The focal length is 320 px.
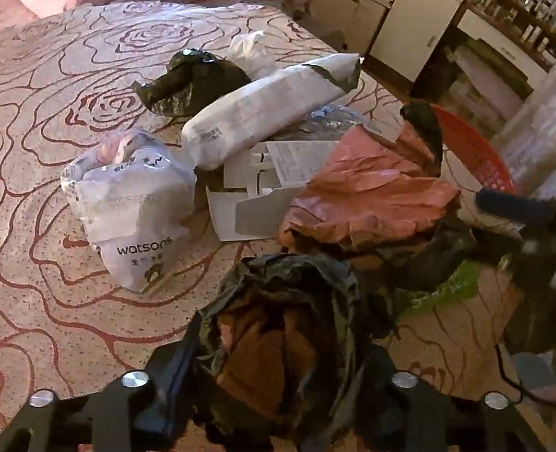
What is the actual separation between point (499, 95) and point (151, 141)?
1.697 m

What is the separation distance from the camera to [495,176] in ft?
1.297

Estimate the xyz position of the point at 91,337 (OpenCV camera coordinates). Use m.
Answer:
(-0.082, 0.048, 0.118)

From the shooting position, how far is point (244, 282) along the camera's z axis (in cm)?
9.6

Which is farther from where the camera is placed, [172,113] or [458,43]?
[458,43]

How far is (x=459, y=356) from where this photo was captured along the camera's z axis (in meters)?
0.158

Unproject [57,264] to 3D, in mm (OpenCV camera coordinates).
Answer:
(-107, 18, 129)

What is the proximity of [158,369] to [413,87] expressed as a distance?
1.762 metres

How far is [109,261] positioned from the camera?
0.114m

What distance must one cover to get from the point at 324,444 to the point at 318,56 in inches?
12.87

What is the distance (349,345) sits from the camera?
0.278ft

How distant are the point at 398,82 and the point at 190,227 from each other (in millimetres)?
1684

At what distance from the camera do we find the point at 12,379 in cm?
9.4

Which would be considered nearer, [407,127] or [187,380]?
[187,380]

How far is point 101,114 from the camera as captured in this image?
0.186m

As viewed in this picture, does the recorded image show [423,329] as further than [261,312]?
Yes

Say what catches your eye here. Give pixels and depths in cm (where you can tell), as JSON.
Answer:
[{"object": "pink crumpled bag", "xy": [371, 197], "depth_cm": 12.3}, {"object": "long white parcel bag", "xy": [267, 113], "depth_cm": 17.0}, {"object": "white cabinet", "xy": [424, 13], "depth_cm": 114.6}, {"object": "green wrapper", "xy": [450, 285]}, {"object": "crumpled black plastic bag", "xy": [293, 290], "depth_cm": 9.3}]

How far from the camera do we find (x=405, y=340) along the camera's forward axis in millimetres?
156
